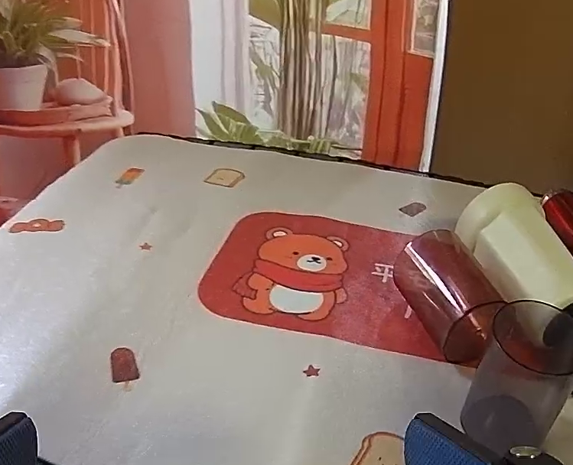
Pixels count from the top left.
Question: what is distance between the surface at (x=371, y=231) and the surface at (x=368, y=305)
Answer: Roughly 11.6cm in a straight line.

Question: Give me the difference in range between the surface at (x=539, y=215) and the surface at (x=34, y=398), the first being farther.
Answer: The surface at (x=539, y=215) is farther by 9.2cm.

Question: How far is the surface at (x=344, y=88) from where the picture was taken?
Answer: 84.1cm from the camera.

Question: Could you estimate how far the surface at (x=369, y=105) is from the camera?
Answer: It's roughly 84.9cm from the lens.

